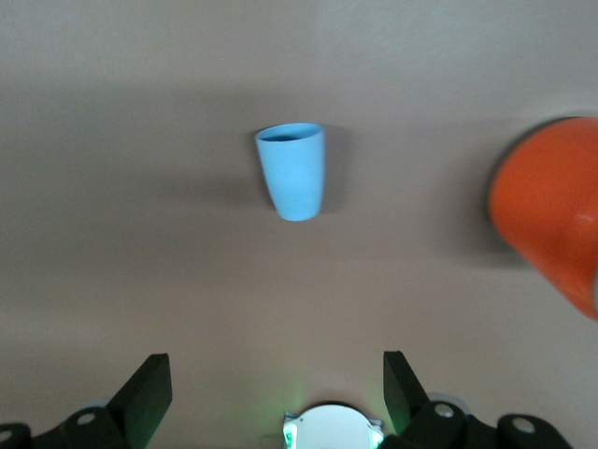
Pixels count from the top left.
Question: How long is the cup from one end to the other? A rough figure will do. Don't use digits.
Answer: twelve centimetres

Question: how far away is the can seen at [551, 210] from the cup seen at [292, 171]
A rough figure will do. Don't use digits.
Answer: twenty-seven centimetres

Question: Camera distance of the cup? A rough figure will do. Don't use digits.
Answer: forty-one centimetres

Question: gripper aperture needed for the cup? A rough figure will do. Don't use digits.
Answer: seven centimetres

